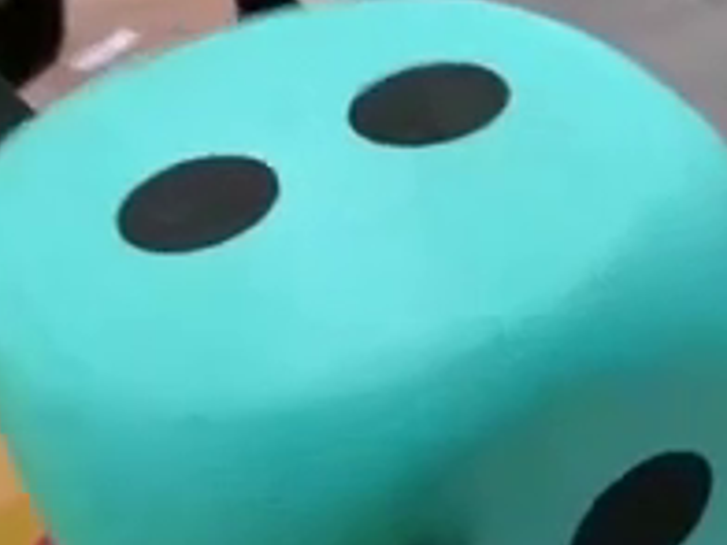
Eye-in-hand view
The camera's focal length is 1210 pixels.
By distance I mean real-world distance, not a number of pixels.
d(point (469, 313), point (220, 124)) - 3.8 cm
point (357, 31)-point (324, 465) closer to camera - point (324, 465)
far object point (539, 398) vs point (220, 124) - point (220, 124)
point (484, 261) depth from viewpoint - 10.7 cm
